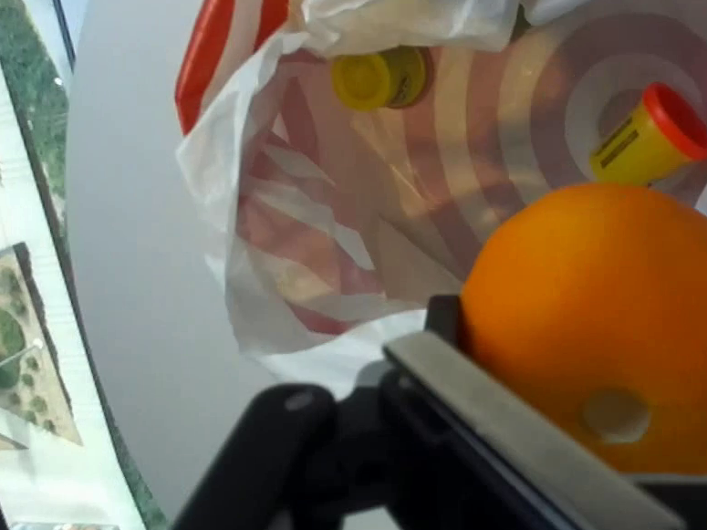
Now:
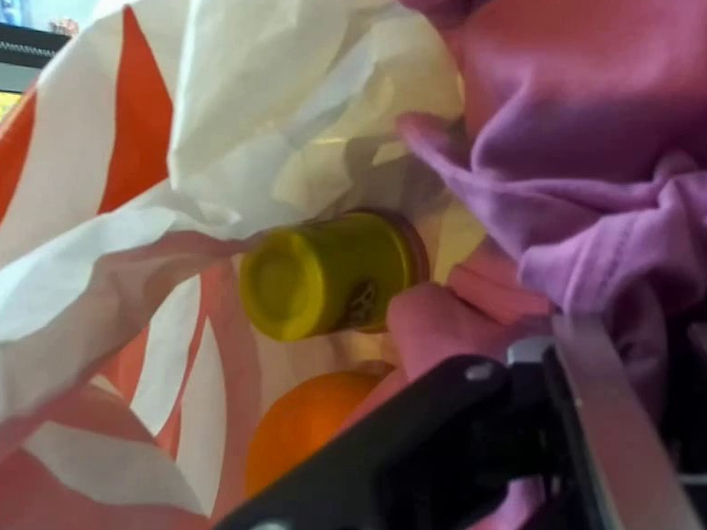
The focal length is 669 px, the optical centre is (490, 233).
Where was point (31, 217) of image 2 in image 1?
[236, 40]
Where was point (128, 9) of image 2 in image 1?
out of view
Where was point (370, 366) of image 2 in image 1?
[395, 131]
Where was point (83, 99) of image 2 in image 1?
out of view
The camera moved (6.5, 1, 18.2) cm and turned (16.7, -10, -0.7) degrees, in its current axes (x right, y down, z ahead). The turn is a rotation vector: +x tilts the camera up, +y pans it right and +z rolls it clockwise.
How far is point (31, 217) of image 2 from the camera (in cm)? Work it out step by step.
Same point in image 1: (236, 40)
Lens distortion: small
With the camera's turn undone = (236, 40) rotated by (-16.7, 10, 0.7) degrees = (371, 243)
Shift in x = 371 - 31 = 340 px
Pixels from centre = 371 - 490 = -119 px
Depth = (focal length * move right - pixels from centre * move ahead) / shift = (669 * 6.5 - (-119) * 18.2) / 340 = (4348.5 - (-2165.8)) / 340 = 6514.3 / 340 = 19.2 cm
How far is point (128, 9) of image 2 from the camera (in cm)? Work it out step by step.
Same point in image 1: out of view, so can't triangulate
Depth ≈ 20.4 cm
